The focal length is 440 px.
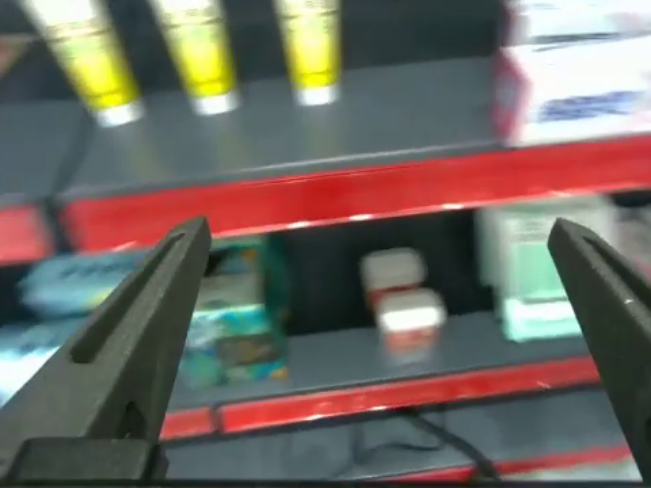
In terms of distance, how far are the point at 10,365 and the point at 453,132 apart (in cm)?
61.8

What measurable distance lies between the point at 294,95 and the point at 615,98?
0.801 feet

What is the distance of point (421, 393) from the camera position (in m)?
0.635

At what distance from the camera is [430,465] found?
0.895 m

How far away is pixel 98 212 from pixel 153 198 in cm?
4.2

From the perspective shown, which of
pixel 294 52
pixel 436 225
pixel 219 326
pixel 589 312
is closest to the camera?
pixel 589 312

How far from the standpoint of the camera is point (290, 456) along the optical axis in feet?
3.019

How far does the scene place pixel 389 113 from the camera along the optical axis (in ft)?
1.191

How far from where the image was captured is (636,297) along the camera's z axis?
9.6 centimetres

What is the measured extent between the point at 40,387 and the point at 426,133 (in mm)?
308

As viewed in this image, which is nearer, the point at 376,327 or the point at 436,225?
the point at 376,327

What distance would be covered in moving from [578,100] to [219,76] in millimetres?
268

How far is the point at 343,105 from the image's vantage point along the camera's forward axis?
377 mm

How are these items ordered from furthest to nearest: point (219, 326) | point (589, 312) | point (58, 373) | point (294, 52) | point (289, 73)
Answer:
point (219, 326) > point (289, 73) > point (294, 52) > point (589, 312) > point (58, 373)

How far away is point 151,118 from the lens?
38.8 cm

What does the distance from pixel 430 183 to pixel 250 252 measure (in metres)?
0.288

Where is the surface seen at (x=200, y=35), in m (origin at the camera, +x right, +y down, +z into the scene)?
(-0.092, -0.155, 0.342)

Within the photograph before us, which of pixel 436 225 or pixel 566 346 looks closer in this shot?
pixel 566 346

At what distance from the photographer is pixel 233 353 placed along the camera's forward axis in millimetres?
578

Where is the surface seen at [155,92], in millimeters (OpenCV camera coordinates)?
(-152, -136, 415)

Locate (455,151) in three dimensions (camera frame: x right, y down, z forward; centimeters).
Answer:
(9.6, -6.8, 32.5)

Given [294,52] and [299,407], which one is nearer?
[294,52]

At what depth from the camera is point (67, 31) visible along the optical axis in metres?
0.337
